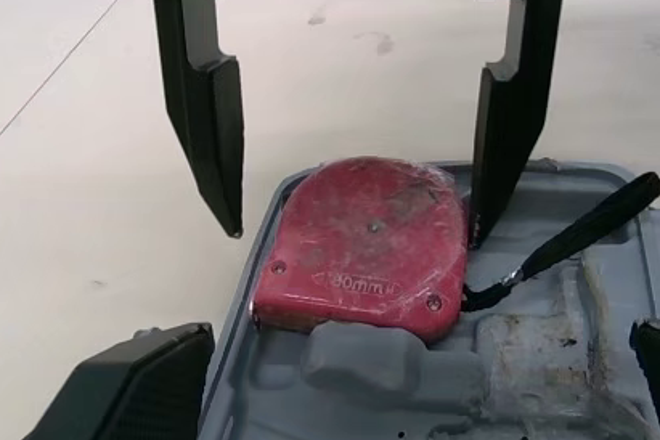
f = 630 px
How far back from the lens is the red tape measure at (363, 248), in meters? Approximately 0.188 meters.
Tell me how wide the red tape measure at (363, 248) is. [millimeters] Approximately 58 millimeters.
